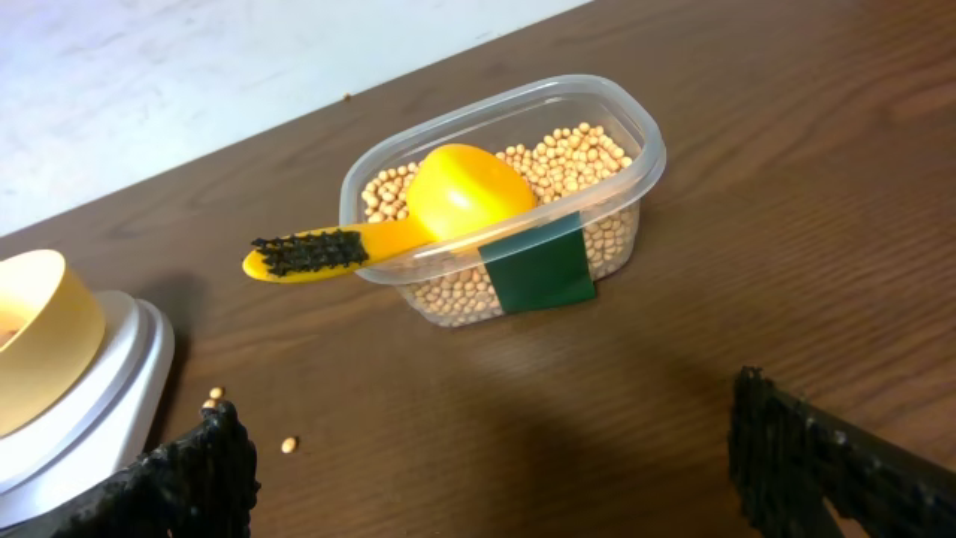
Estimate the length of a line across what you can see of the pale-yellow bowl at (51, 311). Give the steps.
True size ≈ 9.1 cm
Edges: (52, 251), (52, 404)
Size in the image = 404 - 251 = 153 px
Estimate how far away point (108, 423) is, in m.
0.266
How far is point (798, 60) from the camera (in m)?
0.348
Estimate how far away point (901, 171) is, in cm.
25.4
